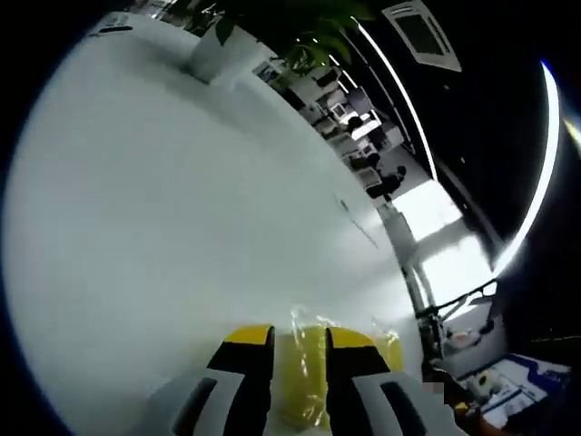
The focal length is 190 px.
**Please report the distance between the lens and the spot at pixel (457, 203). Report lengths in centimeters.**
Around 367.2 centimeters

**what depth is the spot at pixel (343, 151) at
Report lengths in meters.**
Around 2.464 meters

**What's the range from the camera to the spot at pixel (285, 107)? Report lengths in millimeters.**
Around 587 millimeters

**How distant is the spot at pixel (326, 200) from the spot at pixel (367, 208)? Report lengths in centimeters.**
Around 51.1 centimeters

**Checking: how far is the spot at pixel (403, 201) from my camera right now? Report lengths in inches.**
Around 188.5 inches

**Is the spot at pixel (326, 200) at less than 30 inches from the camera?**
Yes

